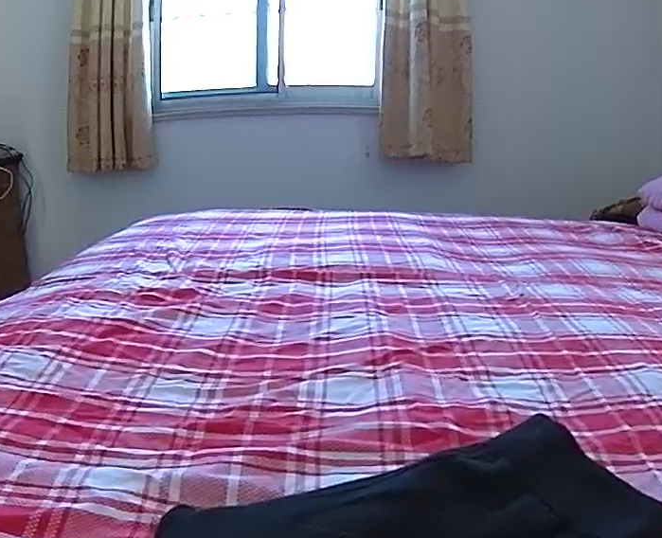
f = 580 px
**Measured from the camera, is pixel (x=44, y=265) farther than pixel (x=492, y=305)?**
Yes.

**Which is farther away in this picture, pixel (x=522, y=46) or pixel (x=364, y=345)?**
Pixel (x=522, y=46).

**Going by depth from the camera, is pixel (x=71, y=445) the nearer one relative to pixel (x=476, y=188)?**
Yes.

